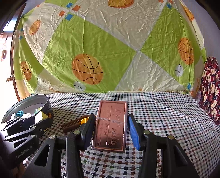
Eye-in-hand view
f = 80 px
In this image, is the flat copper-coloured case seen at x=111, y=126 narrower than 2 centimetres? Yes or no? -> No.
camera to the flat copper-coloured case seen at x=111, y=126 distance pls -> Roughly 10.3 centimetres.
